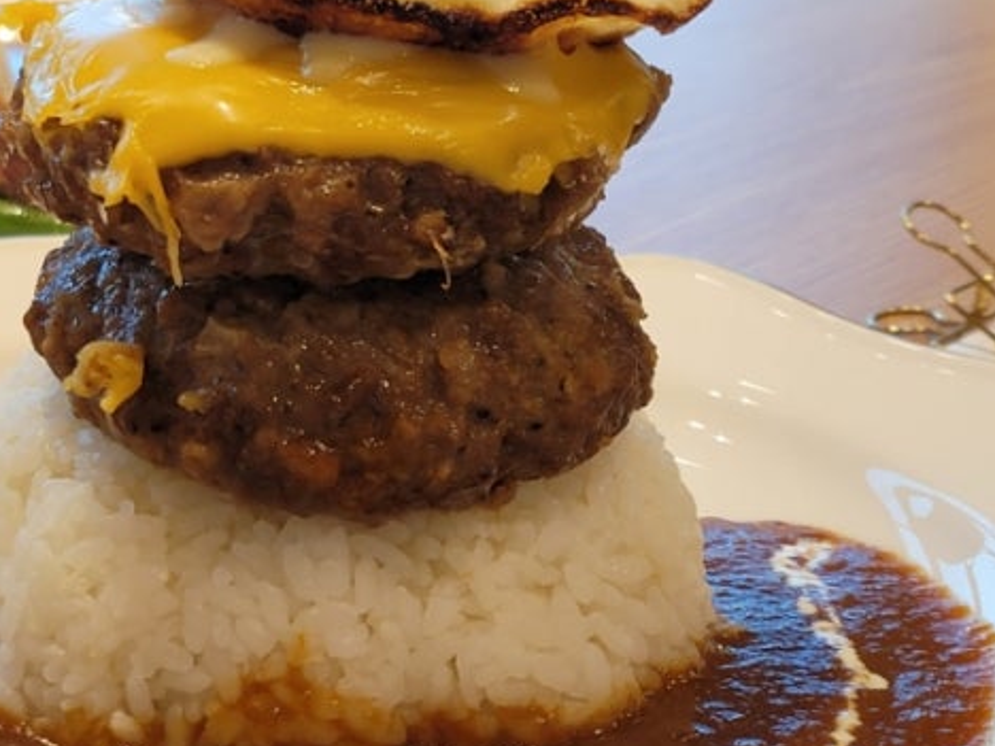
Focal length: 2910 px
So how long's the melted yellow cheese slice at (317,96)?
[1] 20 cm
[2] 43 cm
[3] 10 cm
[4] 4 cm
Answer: [3]
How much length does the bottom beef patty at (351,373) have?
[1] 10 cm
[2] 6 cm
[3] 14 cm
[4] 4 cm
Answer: [1]
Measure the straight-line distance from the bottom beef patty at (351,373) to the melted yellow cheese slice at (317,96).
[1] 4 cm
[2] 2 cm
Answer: [1]
